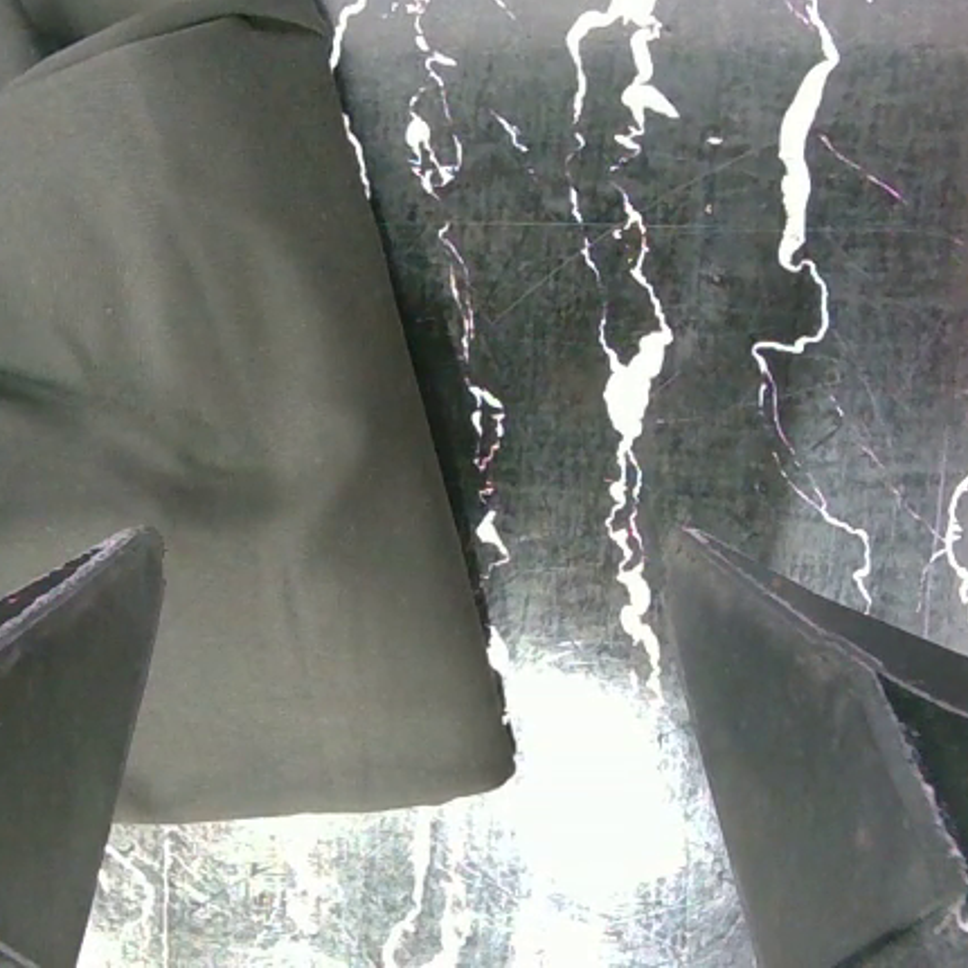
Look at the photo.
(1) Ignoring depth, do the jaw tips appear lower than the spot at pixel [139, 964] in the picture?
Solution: No.
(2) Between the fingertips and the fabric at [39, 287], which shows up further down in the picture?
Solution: In the picture, the fingertips appear further down.
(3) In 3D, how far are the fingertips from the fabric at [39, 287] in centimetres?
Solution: 11.5 cm away.
